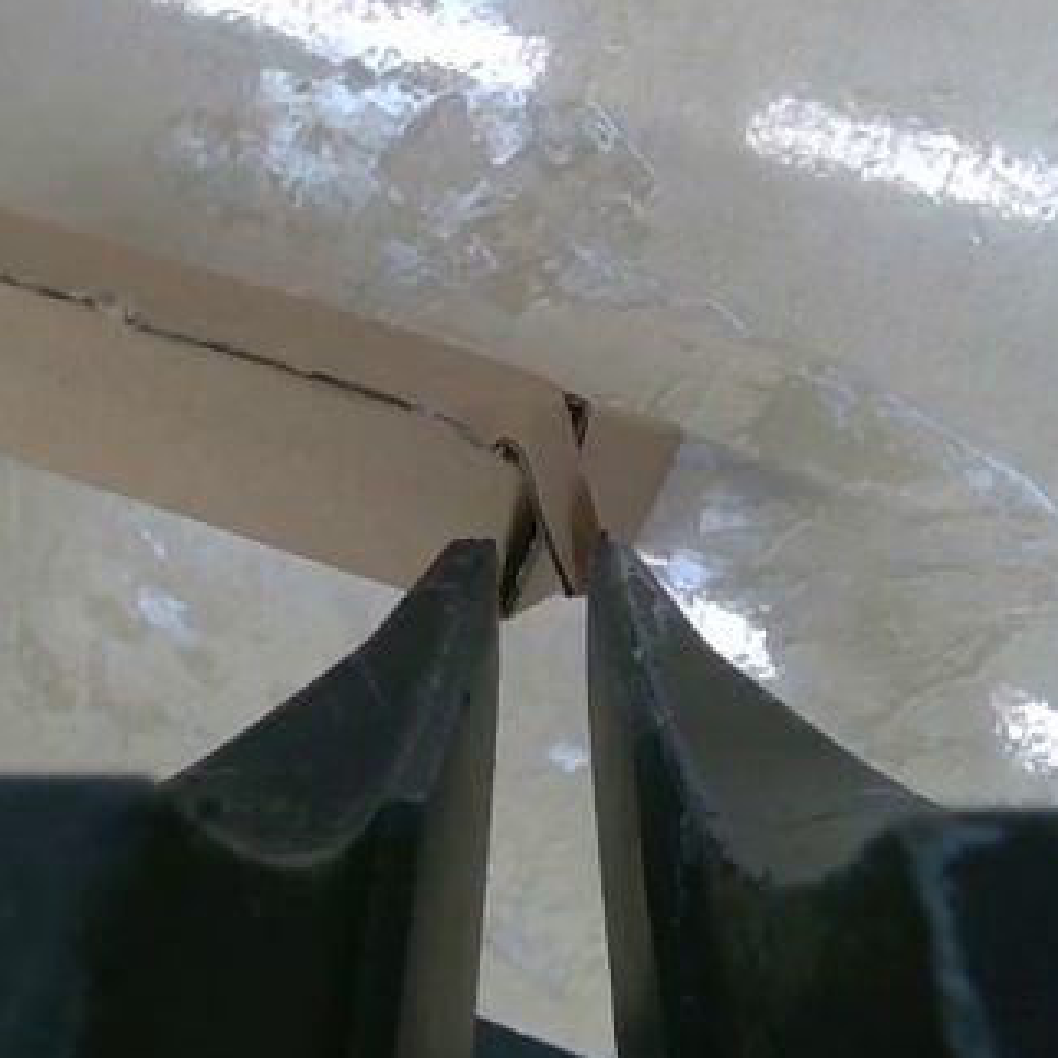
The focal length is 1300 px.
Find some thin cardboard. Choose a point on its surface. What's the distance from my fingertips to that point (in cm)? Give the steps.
Where the fingertips would meet: pixel (536, 566), depth ≈ 14.9 cm
Thin cardboard: pixel (349, 441), depth ≈ 17.4 cm
Forward = object depth - fingertip depth = 17.4 - 14.9 = 2.5 cm
Right of the fingertips ≈ -2.5 cm
Down from the fingertips ≈ -1.4 cm
Straight-line distance = √(forward² + right² + down²) = √(2.5² + (-2.5)² + (-1.4)²) = 3.8 cm
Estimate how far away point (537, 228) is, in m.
0.299
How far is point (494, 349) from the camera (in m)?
0.304
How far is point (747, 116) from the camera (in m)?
0.287
